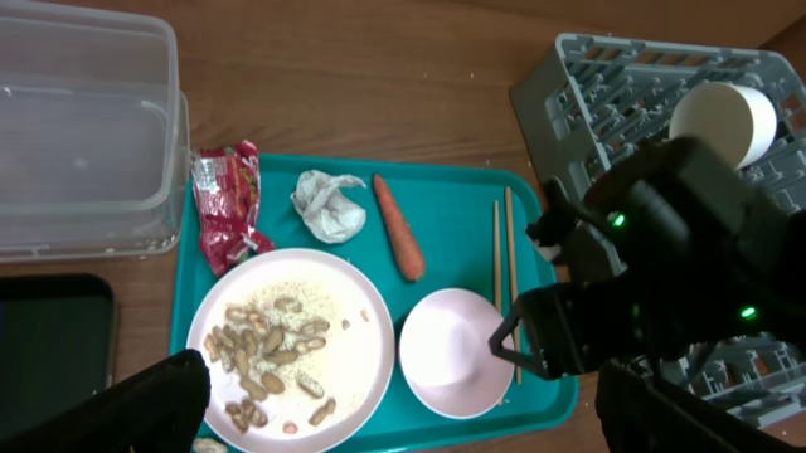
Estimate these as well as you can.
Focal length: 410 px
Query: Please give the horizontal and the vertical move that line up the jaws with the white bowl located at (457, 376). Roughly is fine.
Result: 6 cm right, 25 cm down
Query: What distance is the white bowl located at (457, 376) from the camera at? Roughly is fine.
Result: 42 cm
